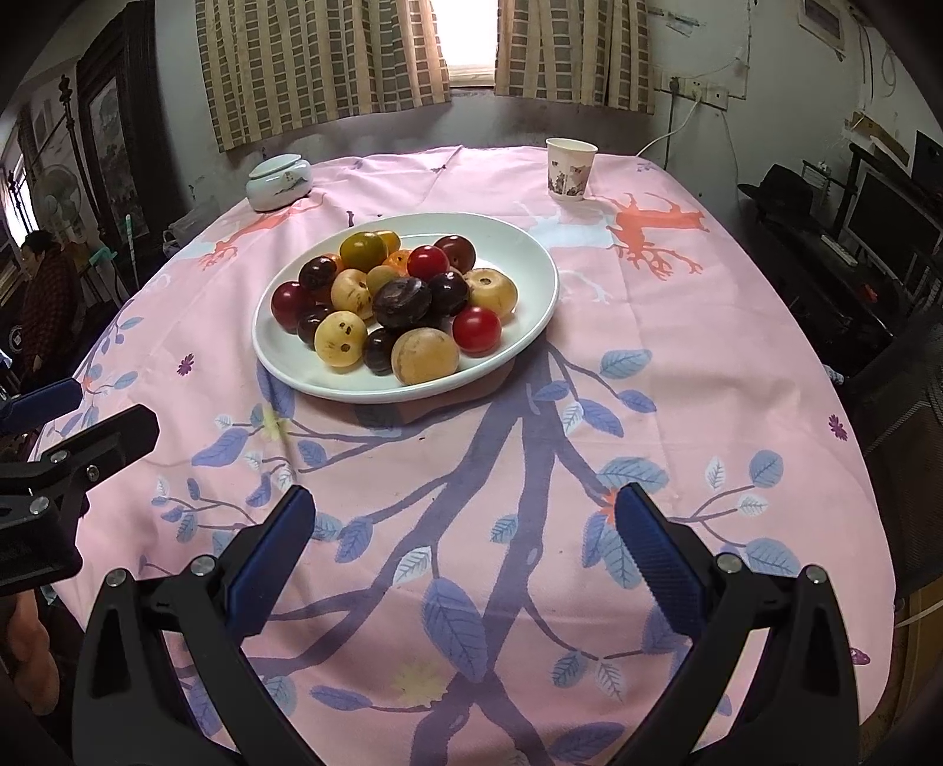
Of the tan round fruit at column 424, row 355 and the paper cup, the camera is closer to the tan round fruit.
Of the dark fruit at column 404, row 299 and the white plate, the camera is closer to the dark fruit.
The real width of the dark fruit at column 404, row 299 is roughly 3.9cm.
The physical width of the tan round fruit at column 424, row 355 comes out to 4.1cm.
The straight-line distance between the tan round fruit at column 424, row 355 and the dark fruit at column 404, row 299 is 4.2cm.
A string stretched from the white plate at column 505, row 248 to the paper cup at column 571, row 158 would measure 21.0cm.
